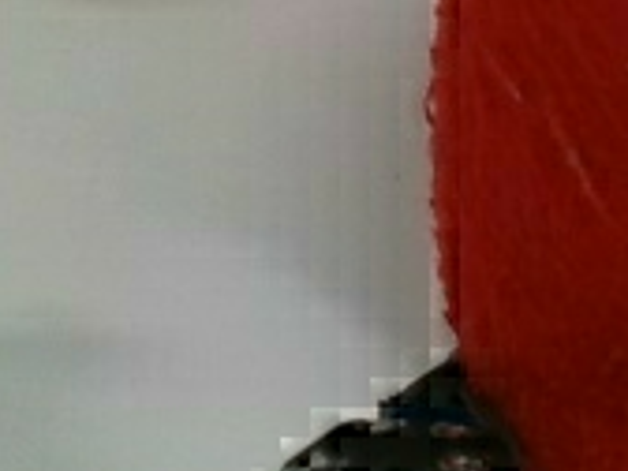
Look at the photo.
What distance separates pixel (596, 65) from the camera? Approx. 11.4 cm
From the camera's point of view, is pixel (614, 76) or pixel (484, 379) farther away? Pixel (484, 379)
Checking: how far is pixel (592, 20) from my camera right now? Approx. 11.2 cm
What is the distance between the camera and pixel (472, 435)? Approx. 12.8 cm
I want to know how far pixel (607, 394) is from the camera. Approx. 12.4 cm
